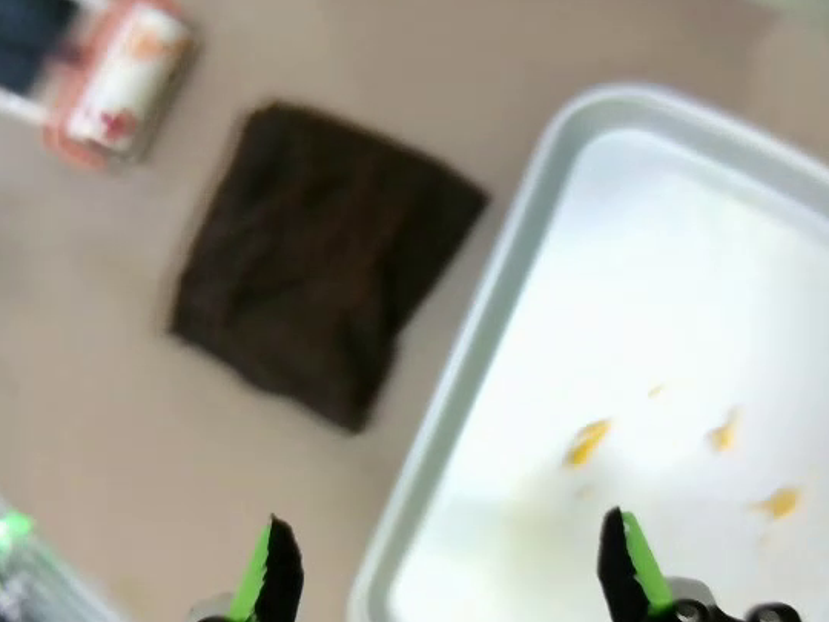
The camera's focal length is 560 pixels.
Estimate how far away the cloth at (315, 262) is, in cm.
32.8
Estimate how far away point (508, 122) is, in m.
0.303
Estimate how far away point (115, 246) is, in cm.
36.4
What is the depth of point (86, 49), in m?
0.300
